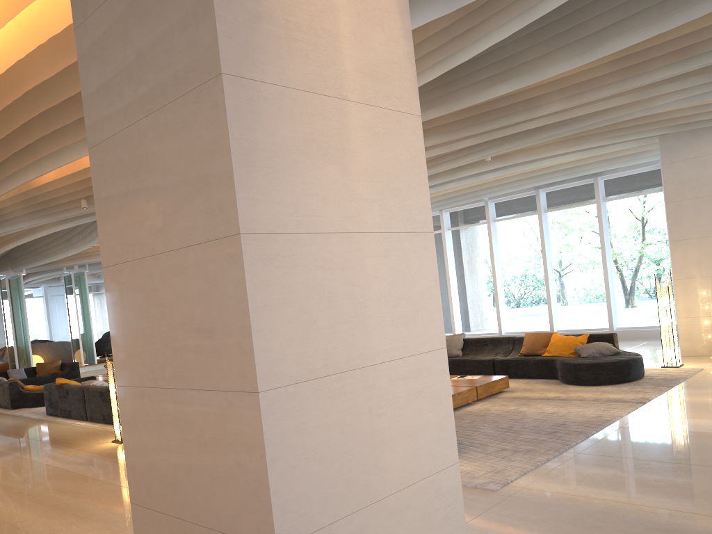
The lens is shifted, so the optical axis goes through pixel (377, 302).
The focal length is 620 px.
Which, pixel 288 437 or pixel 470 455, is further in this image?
pixel 470 455

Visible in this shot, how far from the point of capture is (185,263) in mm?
2688

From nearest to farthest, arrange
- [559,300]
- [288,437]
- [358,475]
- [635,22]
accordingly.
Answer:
[288,437] < [358,475] < [635,22] < [559,300]

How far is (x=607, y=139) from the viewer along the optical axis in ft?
31.8

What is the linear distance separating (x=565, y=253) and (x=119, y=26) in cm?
1243

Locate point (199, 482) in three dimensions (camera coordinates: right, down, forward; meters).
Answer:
(-0.80, 0.81, 2.77)

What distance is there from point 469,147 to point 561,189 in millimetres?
5133

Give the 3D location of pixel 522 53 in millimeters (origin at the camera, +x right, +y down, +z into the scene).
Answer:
(1422, -2435, 6038)

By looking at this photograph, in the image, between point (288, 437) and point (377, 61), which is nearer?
point (288, 437)

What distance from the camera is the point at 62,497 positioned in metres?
5.79

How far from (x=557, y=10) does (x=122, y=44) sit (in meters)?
4.06

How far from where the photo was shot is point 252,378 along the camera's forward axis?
2.43 metres

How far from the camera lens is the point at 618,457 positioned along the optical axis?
511 cm

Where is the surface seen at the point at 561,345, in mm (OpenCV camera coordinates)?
(2790, 646, 9344)

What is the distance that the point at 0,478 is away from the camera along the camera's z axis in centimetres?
682

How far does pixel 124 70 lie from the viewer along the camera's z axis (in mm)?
2898

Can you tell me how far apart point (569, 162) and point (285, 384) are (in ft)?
37.1

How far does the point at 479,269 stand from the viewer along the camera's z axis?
15.6m

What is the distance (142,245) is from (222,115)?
863 mm

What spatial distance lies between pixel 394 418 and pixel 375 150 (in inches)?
51.6

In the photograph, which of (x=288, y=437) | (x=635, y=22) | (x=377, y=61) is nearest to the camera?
(x=288, y=437)

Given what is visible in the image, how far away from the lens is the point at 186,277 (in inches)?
106

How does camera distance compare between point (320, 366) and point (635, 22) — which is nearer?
point (320, 366)
